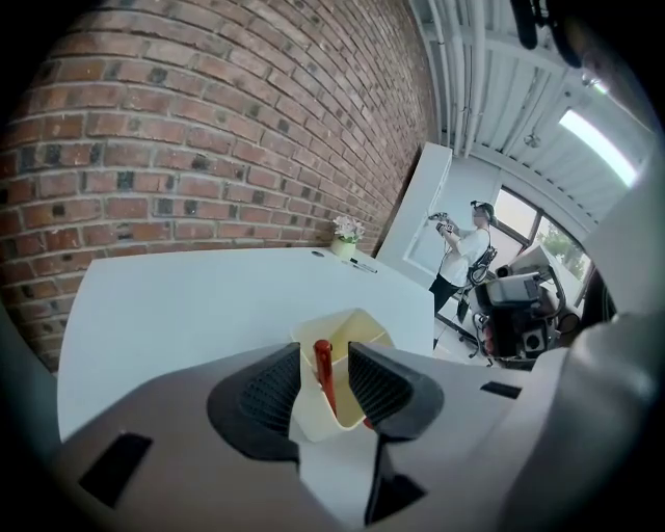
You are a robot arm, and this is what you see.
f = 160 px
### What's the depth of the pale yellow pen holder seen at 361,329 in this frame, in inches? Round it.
8in

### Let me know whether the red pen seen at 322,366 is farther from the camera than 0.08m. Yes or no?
yes

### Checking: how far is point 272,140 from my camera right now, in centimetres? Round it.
37cm

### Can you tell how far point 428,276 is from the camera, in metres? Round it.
1.31m

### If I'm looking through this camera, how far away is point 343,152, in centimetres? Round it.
59cm

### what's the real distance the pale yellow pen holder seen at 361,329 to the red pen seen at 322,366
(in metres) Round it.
0.11m

